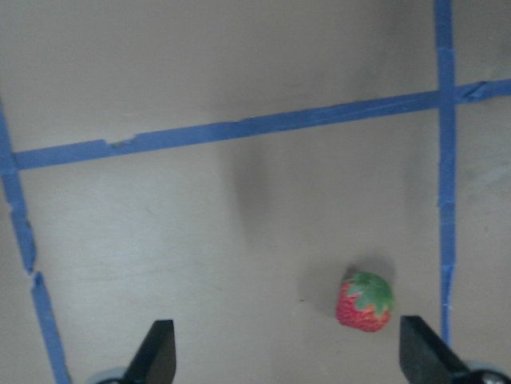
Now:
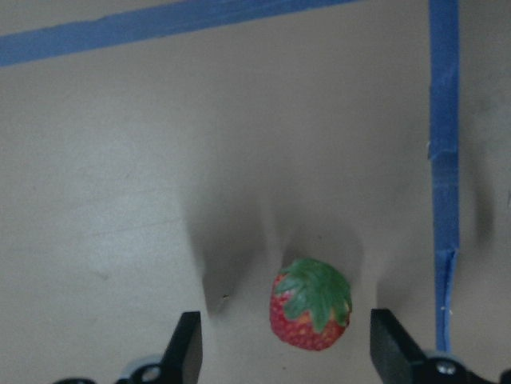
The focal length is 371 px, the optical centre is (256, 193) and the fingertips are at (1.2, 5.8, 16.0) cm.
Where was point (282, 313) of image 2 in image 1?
[352, 307]
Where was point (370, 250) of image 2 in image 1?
[399, 266]
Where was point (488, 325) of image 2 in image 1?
[474, 315]
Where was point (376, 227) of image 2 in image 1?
[403, 251]
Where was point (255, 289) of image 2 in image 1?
[323, 294]
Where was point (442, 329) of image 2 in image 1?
[445, 318]
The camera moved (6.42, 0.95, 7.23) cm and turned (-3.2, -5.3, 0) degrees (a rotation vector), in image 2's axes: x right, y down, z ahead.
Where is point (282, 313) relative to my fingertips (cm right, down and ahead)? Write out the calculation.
Match in image 1: (352, 307)
Lens distortion: small
Corrected for the turn = (352, 307) rotated by (3.2, 5.3, 0) degrees = (388, 288)
Disparity in x = 388 − 282 = 106 px
Pixels from centre = 388 − 256 = 132 px
Depth = (focal length × move right − pixels from centre × move ahead) / disparity = (371 × 6.42 − 132 × 7.23) / 106 = (2381.82 − 954.36) / 106 = 1427.46 / 106 = 13.5 cm
Right of the camera = (x − centre x) × depth / focal length = (282 − 256) × 13.5 / 371 = 0.9 cm
Down from the camera = (y − centre y) × depth / focal length = (313 − 193) × 13.5 / 371 = 4.4 cm
Offset = (right, down, depth) − fingertips = (0.9, 4.4, 13.5) − (1.2, 5.8, 16.0) = (-0.3, -1.4, -2.5) cm
Is that point where the fingertips would close? maybe
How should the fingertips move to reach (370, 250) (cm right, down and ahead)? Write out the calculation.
Match in image 1: (399, 266)
Lens distortion: small
Corrected for the turn = (399, 266) rotated by (3.2, 5.3, 0) degrees = (438, 247)
Disparity in x = 438 − 370 = 68 px
Pixels from centre = 438 − 256 = 182 px
Depth = (focal length × move right − pixels from centre × move ahead) / disparity = (371 × 6.42 − 182 × 7.23) / 68 = (2381.82 − 1315.86) / 68 = 1065.96 / 68 = 15.7 cm
Right of the camera = (x − centre x) × depth / focal length = (370 − 256) × 15.7 / 371 = 4.8 cm
Down from the camera = (y − centre y) × depth / focal length = (250 − 193) × 15.7 / 371 = 2.4 cm
Offset = (right, down, depth) − fingertips = (4.8, 2.4, 15.7) − (1.2, 5.8, 16.0) = (3.6, -3.4, -0.3) cm
Is that point where the fingertips would close? no
